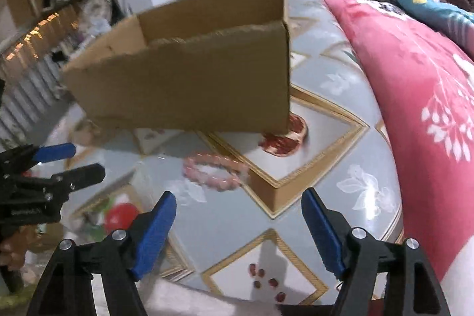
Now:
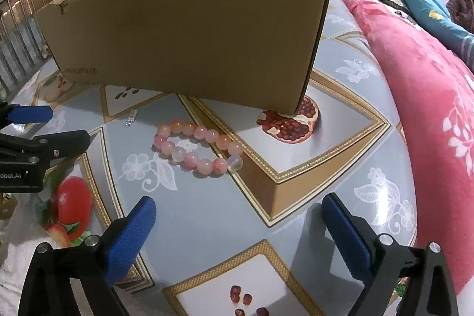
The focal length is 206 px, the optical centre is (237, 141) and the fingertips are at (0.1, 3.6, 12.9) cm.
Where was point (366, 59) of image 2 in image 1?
[348, 69]
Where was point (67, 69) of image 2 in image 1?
[95, 116]
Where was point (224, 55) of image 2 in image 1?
[224, 99]
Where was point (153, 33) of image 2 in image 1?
[168, 89]
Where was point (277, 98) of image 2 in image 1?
[270, 123]
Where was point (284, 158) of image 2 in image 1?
[280, 168]
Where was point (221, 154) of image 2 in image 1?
[234, 173]
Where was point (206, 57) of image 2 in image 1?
[211, 102]
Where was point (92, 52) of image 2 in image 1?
[119, 104]
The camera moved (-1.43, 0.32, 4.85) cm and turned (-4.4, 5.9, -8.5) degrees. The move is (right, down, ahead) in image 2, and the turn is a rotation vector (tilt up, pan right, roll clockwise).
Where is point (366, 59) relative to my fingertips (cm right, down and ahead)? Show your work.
Same point in image 1: (348, 69)
Lens distortion: too large to triangulate
Depth ≈ 19.2 cm
Right of the camera ≈ 15.2 cm
Down from the camera ≈ -9.6 cm
From the fingertips = (right, down, depth) − fingertips = (15.2, -9.6, 19.2) − (0.1, 3.6, 12.9) = (15.1, -13.2, 6.3) cm
Would the fingertips close on that exact spot? no
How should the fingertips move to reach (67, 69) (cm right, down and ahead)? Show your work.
Same point in image 1: (95, 116)
Lens distortion: too large to triangulate
Depth ≈ 17.8 cm
Right of the camera ≈ -21.2 cm
Down from the camera ≈ -8.9 cm
From the fingertips = (right, down, depth) − fingertips = (-21.2, -8.9, 17.8) − (0.1, 3.6, 12.9) = (-21.3, -12.5, 4.9) cm
Would the fingertips close on that exact spot? no
